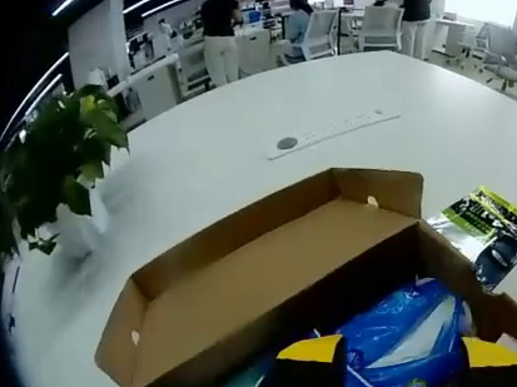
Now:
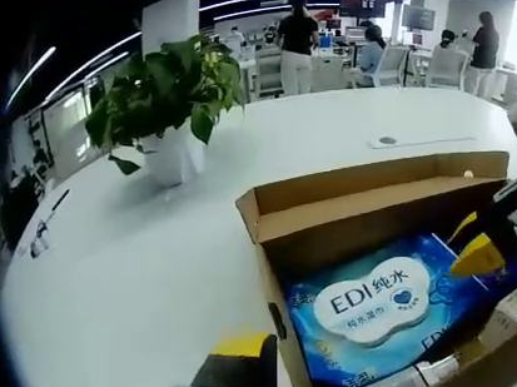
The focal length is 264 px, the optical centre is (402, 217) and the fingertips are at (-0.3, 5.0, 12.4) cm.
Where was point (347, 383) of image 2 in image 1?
out of view
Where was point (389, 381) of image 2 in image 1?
out of view
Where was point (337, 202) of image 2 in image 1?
[218, 273]
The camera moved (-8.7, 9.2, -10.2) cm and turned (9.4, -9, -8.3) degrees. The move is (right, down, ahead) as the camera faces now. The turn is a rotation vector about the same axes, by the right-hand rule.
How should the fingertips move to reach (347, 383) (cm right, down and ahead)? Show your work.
Match in image 1: out of view, so can't triangulate
Depth ≈ 16.8 cm
Right of the camera ≈ -4.2 cm
Down from the camera ≈ 12.6 cm
Offset = (right, down, depth) − fingertips = (-4.2, 12.6, 16.8) − (-0.3, 5.0, 12.4) = (-3.9, 7.6, 4.4) cm
Between the fingers? no
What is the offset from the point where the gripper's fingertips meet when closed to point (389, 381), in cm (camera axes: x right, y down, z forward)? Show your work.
Match in image 1: out of view, so can't triangulate
Depth ≈ 17.4 cm
Right of the camera ≈ -1.0 cm
Down from the camera ≈ 12.5 cm
Offset = (right, down, depth) − fingertips = (-1.0, 12.5, 17.4) − (-0.3, 5.0, 12.4) = (-0.7, 7.5, 5.0) cm
Between the fingers? no
